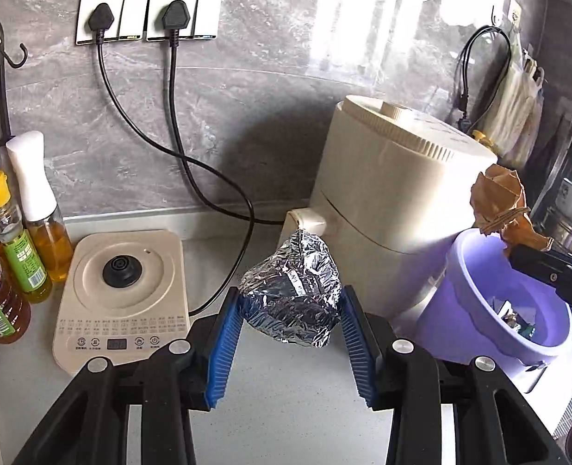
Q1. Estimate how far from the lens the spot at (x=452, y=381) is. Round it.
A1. The depth is 0.06 meters.

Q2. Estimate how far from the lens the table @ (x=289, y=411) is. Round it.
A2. The depth is 0.26 meters.

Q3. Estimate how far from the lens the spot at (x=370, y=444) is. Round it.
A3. The depth is 0.23 meters.

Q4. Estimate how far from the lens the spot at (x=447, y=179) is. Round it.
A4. The depth is 0.24 meters.

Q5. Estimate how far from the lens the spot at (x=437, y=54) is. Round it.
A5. The depth is 0.39 meters.

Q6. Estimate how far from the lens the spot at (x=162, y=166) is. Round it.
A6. The depth is 0.36 meters.

